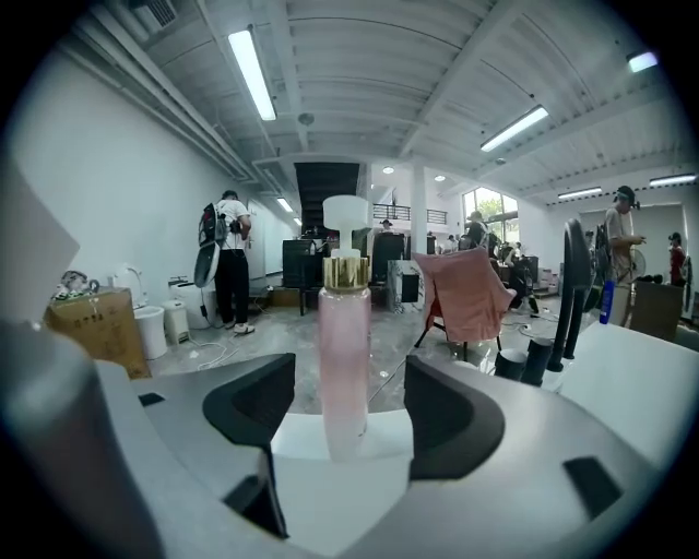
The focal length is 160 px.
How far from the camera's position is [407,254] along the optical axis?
10.829 ft

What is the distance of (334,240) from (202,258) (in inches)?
78.63

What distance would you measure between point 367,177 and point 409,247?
164.6 centimetres

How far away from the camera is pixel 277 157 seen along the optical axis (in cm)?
250.5

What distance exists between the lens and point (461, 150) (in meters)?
2.312

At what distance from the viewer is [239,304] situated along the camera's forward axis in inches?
63.05

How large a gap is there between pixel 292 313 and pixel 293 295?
0.441m

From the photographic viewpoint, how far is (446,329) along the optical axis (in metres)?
1.017

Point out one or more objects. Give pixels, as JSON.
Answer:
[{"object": "bottle", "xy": [343, 359]}]

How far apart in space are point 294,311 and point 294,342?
1.006 metres

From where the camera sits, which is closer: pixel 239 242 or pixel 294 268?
pixel 239 242

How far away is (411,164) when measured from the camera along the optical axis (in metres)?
2.726

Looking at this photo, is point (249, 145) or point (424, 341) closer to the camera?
point (424, 341)

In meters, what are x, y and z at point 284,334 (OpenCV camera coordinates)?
(-0.711, 0.637, 1.671)

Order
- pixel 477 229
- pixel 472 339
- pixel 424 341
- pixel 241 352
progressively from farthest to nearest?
pixel 477 229 > pixel 424 341 > pixel 241 352 > pixel 472 339

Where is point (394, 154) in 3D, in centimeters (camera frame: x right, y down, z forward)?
(85.1, -230.9, 265.7)

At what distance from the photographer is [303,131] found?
1.999 meters

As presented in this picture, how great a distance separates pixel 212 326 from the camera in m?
1.645
